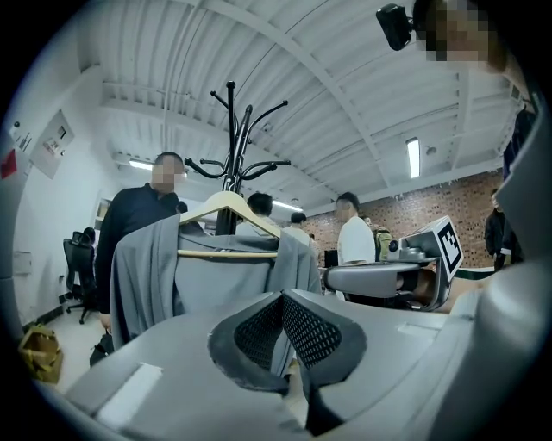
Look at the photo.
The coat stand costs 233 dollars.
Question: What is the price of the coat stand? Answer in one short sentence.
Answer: The coat stand costs 233 dollars.

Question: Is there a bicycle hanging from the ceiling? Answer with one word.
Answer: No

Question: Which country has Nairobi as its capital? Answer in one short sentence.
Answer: Nairobi is the capital of Kenya.

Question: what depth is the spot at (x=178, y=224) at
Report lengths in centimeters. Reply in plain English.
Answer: Depth: 22.6 centimetres.

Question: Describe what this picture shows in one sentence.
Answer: A fisheye view from a gripper shows a grey garment on a light-coloured hanger by a black coat stand, with several people in a room with a white ribbed ceiling and a brick wall.

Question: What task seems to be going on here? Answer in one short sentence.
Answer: A robot seems to be handling clothing on a hanger at a coat rack.

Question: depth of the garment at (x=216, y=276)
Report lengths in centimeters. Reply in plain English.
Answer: Approximately 21.7 centimetres.

